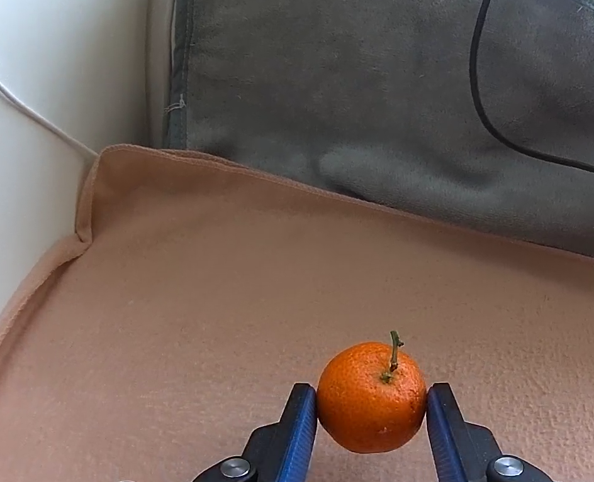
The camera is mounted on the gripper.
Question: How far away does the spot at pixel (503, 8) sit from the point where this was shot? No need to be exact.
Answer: It's 16 cm away.

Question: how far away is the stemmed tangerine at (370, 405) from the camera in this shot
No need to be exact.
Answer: I'd say 10 cm.

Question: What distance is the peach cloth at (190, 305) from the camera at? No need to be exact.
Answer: I'd estimate 19 cm.

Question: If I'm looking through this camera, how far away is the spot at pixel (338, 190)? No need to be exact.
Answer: I'd say 26 cm.

